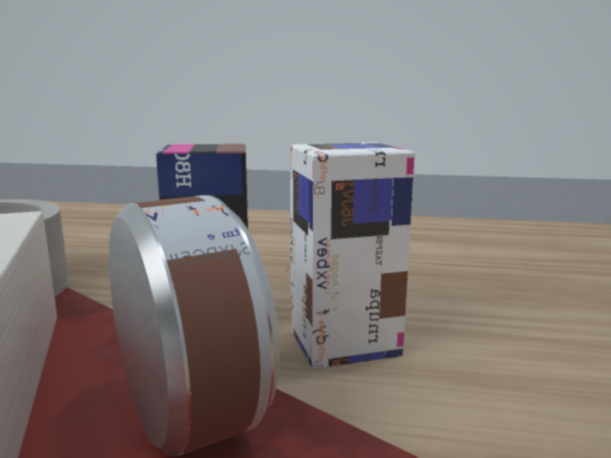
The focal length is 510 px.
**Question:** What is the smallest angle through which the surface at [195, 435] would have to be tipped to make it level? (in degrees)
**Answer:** 62°

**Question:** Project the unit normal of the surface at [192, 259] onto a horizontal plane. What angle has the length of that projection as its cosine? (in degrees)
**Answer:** 50°

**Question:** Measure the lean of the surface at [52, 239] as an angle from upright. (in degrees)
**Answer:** 0°

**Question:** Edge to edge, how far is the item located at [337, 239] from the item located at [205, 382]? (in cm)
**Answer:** 4.1 cm

